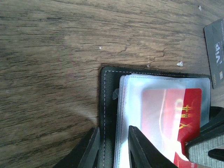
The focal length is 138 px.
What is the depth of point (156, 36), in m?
0.124
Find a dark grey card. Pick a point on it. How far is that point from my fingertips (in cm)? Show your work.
Where the fingertips would meet: pixel (114, 135), depth ≈ 9.5 cm
Dark grey card: pixel (215, 52), depth ≈ 18.4 cm
Forward = object depth - fingertip depth = 18.4 - 9.5 = 8.9 cm
Right of the fingertips ≈ 13.8 cm
Down from the fingertips ≈ -7.9 cm
Distance = sqrt(forward^2 + right^2 + down^2) = sqrt(8.9^2 + 13.8^2 + (-7.9)^2) = 18.2 cm
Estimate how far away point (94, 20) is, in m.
0.092
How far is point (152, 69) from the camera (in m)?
0.124
